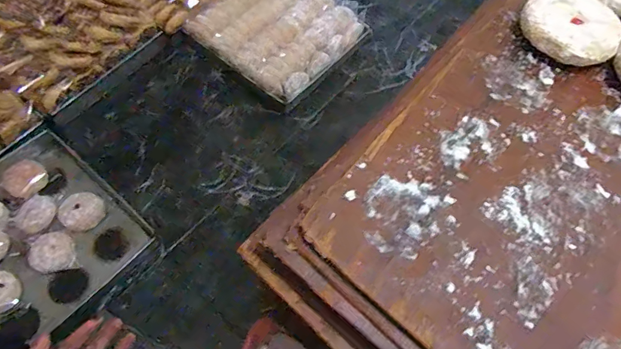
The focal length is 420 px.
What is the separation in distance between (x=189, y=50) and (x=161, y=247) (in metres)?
0.59

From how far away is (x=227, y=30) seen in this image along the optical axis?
4.008 feet

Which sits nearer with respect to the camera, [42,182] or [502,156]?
[502,156]

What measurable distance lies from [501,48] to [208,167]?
0.82 m

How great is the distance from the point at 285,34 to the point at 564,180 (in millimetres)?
1024

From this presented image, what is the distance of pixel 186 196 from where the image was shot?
3.469 feet

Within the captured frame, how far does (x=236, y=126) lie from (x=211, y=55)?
230 millimetres

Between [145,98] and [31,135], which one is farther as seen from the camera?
[145,98]

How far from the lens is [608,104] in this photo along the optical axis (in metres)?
0.40

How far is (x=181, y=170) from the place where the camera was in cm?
108.1

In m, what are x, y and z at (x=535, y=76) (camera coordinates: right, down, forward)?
(0.211, -0.092, 0.405)

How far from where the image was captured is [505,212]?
332 mm

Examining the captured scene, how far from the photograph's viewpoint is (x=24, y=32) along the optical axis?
106.8 cm

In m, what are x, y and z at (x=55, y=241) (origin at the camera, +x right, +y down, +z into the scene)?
(-0.587, 0.154, 0.937)

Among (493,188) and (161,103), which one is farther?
(161,103)

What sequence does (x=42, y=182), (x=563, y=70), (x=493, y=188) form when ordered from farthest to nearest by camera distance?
(x=42, y=182) → (x=563, y=70) → (x=493, y=188)

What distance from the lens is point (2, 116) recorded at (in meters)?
0.99

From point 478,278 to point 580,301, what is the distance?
0.07 meters

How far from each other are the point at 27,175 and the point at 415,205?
1069 mm

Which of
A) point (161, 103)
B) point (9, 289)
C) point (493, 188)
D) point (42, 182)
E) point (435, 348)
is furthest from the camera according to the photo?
point (161, 103)

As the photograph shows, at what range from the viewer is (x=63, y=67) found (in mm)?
1059

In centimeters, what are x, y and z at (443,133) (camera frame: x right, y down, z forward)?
(11.2, -3.4, 36.2)

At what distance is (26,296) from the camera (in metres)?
0.90
